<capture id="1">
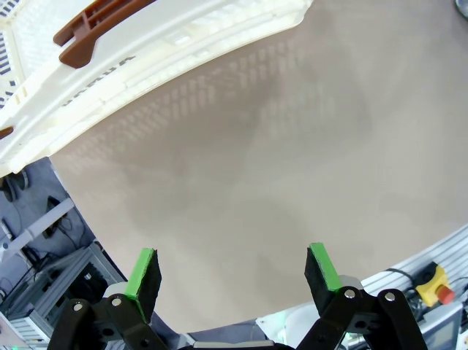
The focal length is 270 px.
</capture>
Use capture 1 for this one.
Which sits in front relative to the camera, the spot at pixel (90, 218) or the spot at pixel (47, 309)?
spot at pixel (90, 218)

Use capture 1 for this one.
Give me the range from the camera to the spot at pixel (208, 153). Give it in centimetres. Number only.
30.6

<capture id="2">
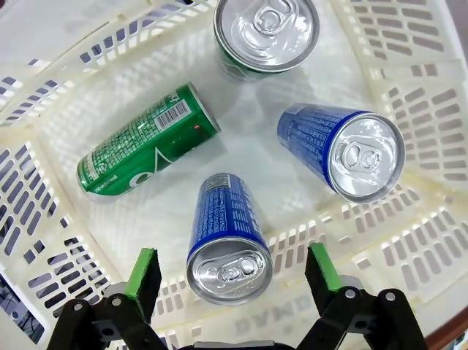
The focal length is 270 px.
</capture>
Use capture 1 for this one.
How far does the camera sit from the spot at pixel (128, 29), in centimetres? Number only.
9.6

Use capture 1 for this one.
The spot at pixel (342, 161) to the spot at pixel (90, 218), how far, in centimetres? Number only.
35.5

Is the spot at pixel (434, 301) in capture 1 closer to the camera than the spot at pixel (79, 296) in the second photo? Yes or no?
no

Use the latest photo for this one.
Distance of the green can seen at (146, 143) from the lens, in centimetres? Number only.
20.1

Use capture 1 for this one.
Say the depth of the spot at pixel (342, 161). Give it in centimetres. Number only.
29.7

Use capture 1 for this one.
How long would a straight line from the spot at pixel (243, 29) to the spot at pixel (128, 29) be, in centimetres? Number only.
12.4

